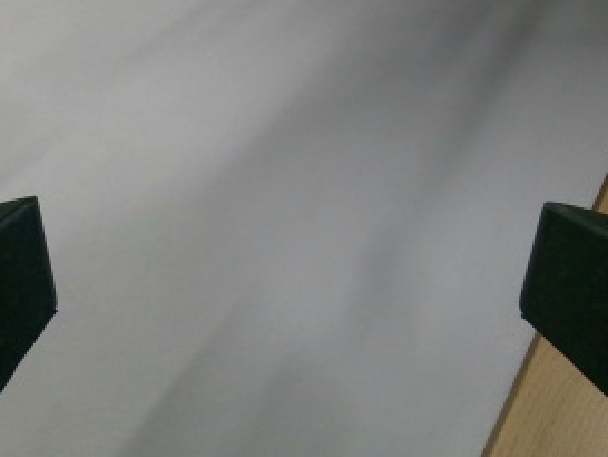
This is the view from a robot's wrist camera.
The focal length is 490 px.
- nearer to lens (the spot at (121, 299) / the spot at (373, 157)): The spot at (121, 299).
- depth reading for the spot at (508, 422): 13.3 cm.
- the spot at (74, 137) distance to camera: 18.6 cm.
